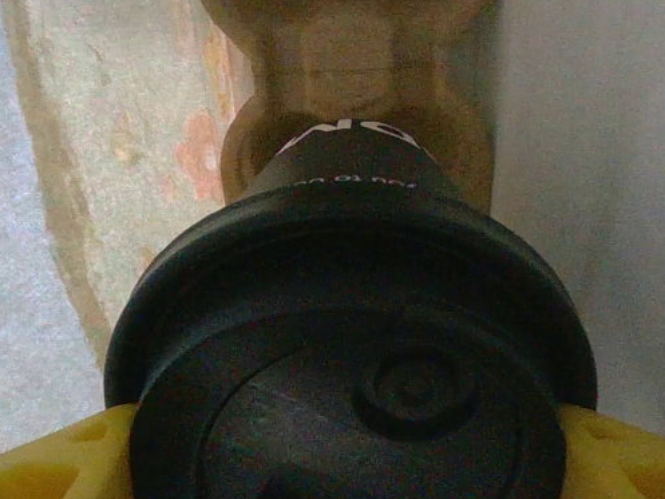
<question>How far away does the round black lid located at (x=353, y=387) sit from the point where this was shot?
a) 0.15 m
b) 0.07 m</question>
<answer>b) 0.07 m</answer>
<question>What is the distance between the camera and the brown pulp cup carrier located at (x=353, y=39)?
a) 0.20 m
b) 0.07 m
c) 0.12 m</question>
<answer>a) 0.20 m</answer>
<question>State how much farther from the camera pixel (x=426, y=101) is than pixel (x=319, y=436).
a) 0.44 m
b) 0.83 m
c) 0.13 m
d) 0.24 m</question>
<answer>c) 0.13 m</answer>
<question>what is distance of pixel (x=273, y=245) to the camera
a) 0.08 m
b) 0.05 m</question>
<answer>a) 0.08 m</answer>
